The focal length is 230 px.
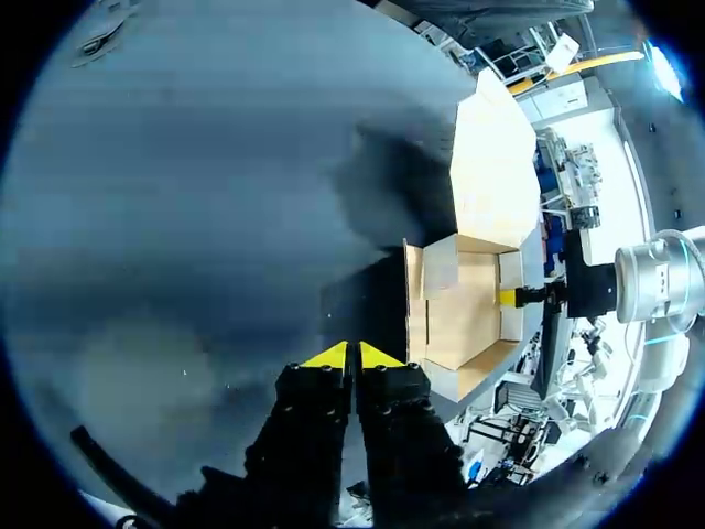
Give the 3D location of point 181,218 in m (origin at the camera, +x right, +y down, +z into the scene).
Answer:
(-0.098, -0.023, 0.104)

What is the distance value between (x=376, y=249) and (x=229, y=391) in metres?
0.144

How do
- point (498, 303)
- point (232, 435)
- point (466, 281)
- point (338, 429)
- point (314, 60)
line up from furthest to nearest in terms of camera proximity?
point (498, 303) → point (466, 281) → point (314, 60) → point (232, 435) → point (338, 429)

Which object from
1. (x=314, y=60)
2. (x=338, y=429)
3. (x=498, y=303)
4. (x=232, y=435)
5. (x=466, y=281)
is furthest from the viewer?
(x=498, y=303)

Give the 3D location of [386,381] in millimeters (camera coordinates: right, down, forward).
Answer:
(11, 44, 75)

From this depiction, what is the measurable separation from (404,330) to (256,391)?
12.7cm

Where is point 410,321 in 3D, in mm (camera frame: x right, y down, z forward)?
(46, 52, 183)

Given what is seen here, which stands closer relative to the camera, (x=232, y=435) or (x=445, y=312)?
(x=232, y=435)

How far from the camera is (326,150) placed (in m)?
0.161

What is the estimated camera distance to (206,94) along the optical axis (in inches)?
4.33

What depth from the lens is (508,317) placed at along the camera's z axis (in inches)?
11.41

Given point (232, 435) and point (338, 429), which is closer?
point (338, 429)

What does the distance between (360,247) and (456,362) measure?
0.582ft

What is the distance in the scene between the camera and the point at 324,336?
0.484 feet

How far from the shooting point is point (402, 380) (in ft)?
0.248

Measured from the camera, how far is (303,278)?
0.144 m

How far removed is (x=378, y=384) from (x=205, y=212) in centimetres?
12.5

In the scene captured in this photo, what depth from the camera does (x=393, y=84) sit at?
8.62 inches

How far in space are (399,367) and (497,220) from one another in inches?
8.02

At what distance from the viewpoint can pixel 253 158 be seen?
131 mm

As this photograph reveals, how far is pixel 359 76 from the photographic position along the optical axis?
7.46 inches

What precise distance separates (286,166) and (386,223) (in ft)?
0.293
